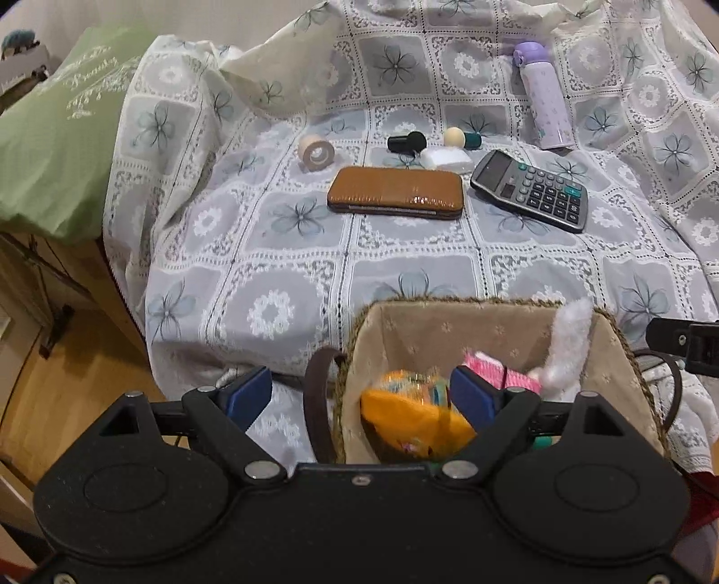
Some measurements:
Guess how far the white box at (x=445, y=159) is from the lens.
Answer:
0.399 meters.
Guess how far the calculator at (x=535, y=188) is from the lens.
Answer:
0.355 meters.
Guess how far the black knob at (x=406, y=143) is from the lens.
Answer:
0.445 meters.
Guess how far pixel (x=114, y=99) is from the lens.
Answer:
0.301 meters.
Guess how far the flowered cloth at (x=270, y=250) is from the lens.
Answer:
0.332 meters.
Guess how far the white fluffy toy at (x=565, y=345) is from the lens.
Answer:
0.227 meters.
